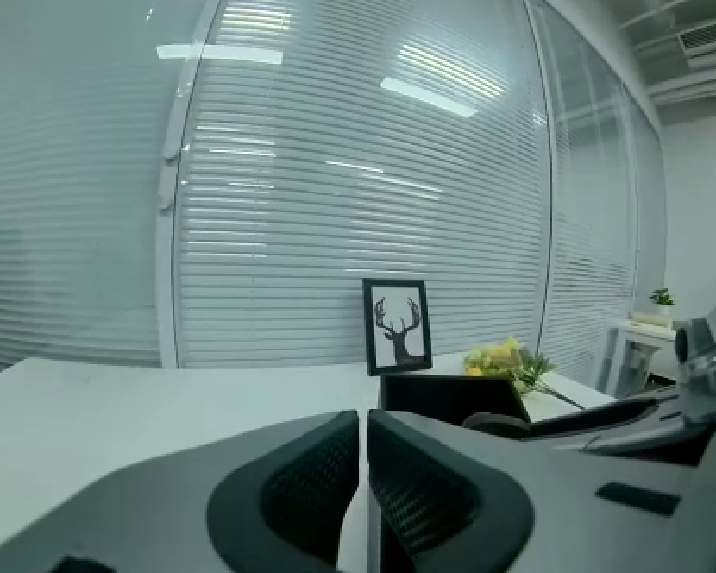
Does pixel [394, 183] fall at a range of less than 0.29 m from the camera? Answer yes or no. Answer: no
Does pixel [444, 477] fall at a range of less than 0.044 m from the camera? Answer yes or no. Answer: no
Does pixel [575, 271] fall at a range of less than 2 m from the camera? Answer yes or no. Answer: yes
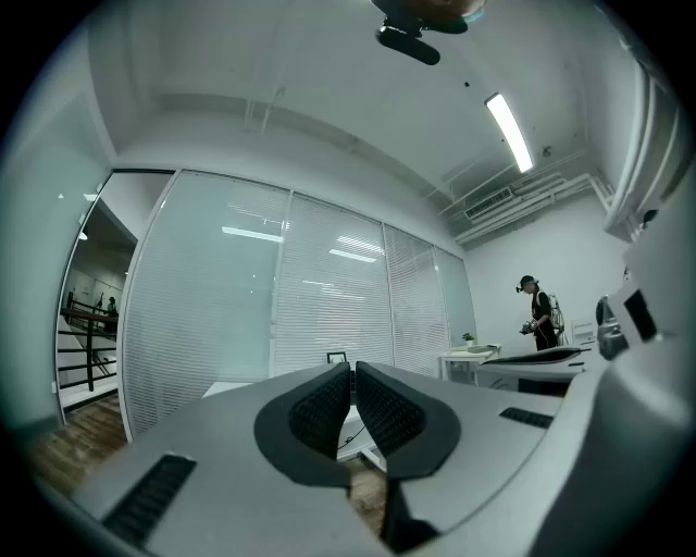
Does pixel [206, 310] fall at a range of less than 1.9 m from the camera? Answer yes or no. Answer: yes
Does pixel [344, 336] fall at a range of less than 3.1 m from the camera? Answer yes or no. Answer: yes
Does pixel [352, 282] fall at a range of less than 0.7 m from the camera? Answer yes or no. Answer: no
